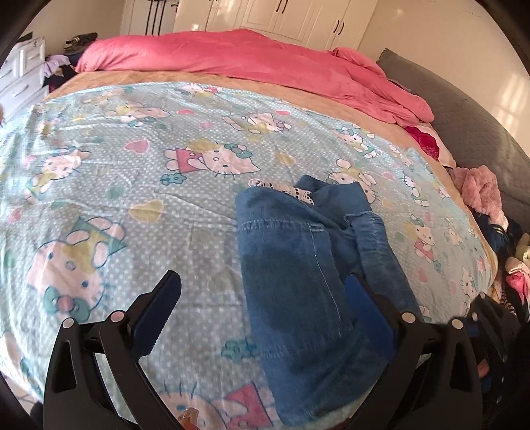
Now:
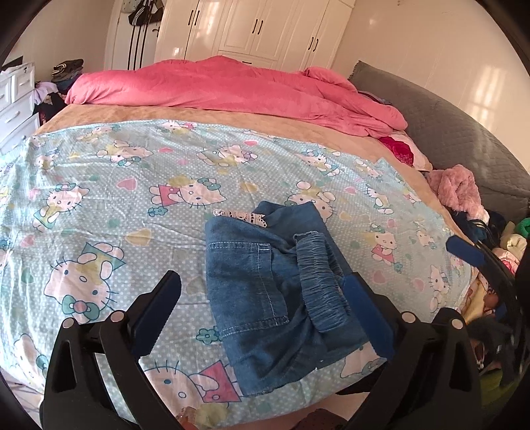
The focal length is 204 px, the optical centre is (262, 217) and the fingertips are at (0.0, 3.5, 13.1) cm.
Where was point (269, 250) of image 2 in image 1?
[324, 231]
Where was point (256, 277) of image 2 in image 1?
[313, 263]
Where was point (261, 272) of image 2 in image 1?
[319, 256]
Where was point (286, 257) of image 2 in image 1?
[343, 239]
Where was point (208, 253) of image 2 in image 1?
[242, 234]
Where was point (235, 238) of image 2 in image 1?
[278, 215]
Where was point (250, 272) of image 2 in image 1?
[304, 256]
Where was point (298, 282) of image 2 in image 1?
[362, 270]
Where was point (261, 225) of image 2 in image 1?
[308, 202]
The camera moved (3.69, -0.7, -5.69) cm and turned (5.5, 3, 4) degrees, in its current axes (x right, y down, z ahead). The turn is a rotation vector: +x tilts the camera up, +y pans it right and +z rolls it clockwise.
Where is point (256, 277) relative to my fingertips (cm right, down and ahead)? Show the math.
In image 1: (313, 263)
Lens distortion: small
With the camera's turn undone = (313, 263) rotated by (-5.5, -3, -4) degrees = (307, 280)
Shift in x = 307 - 256 = 51 px
Pixels from centre = 307 - 262 = 45 px
Depth = (focal length · move right - pixels from centre · move ahead) / shift = (204 · 3.69 - 45 · (-5.69)) / 51 = (752.76 - (-256.05)) / 51 = 1008.81 / 51 = 19.8 cm
Right of the camera ≈ -0.6 cm
Down from the camera ≈ 6.1 cm
Offset = (right, down, depth) - fingertips = (-0.6, 6.1, 19.8) - (0.0, 3.5, 13.1) = (-0.6, 2.6, 6.7) cm
Would closing now pinch that exact spot? no
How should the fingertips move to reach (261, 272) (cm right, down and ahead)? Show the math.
In image 1: (319, 256)
Lens distortion: small
With the camera's turn undone = (319, 256) rotated by (-5.5, -3, -4) degrees = (312, 272)
Shift in x = 312 - 261 = 51 px
Pixels from centre = 312 - 262 = 50 px
Depth = (focal length · move right - pixels from centre · move ahead) / shift = (204 · 3.69 - 50 · (-5.69)) / 51 = (752.76 - (-284.5)) / 51 = 1037.26 / 51 = 20.3 cm
Right of the camera ≈ -0.1 cm
Down from the camera ≈ 5.7 cm
Offset = (right, down, depth) - fingertips = (-0.1, 5.7, 20.3) - (0.0, 3.5, 13.1) = (-0.1, 2.2, 7.2) cm
Would closing now pinch that exact spot? no
